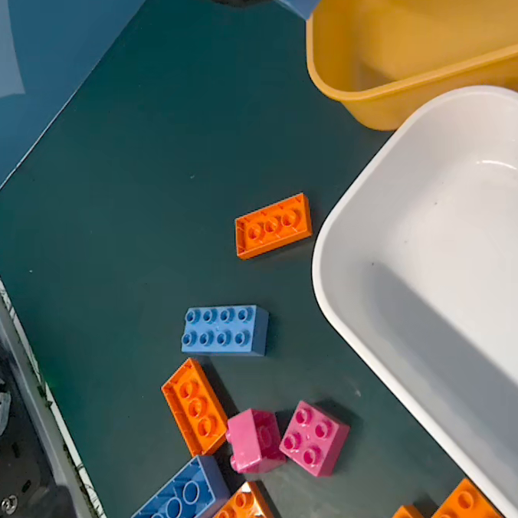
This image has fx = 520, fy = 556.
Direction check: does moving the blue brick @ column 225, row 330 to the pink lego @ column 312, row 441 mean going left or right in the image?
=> right
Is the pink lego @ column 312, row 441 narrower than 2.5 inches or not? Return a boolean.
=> true
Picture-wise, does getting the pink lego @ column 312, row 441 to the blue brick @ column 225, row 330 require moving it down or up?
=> up
